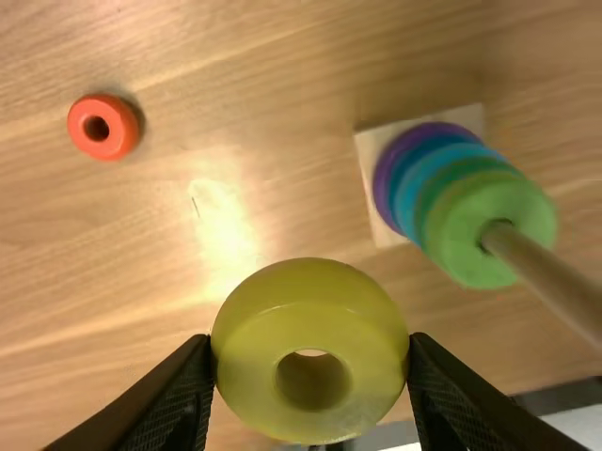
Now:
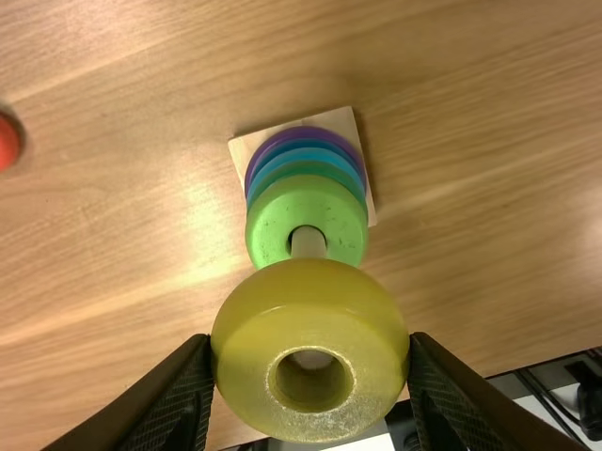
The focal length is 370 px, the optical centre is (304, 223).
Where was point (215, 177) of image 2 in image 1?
[332, 170]
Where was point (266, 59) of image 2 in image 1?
[395, 54]
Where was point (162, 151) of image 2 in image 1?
[279, 143]
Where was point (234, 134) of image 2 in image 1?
[354, 129]
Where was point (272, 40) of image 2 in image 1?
[403, 35]
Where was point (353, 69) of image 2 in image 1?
[481, 67]
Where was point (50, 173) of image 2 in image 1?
[164, 162]
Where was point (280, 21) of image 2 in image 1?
[414, 15]
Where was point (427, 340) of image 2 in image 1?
on the gripper
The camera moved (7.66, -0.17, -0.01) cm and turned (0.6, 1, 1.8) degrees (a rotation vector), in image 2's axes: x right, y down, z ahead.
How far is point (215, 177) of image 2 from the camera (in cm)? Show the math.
Match in image 1: (332, 170)
Lens distortion: small
Corrected for the turn = (332, 170) rotated by (-0.6, -1, -1.8) degrees = (324, 173)
Parallax in x = 324 - 215 = 109 px
Pixels from centre = 324 - 304 = 20 px
Depth = (focal length × move right - pixels from centre × move ahead) / parallax = (370 × 7.66 - 20 × (-0.01)) / 109 = (2834.2 - (-0.2)) / 109 = 2834.4 / 109 = 26.0 cm
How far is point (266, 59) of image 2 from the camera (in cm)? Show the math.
Match in image 1: (395, 54)
Lens distortion: small
Corrected for the turn = (395, 54) rotated by (-0.6, -1, -1.8) degrees = (383, 57)
Parallax in x = 383 - 266 = 117 px
Pixels from centre = 383 - 304 = 79 px
Depth = (focal length × move right - pixels from centre × move ahead) / parallax = (370 × 7.66 - 79 × (-0.01)) / 117 = (2834.2 - (-0.79)) / 117 = 2834.99 / 117 = 24.2 cm
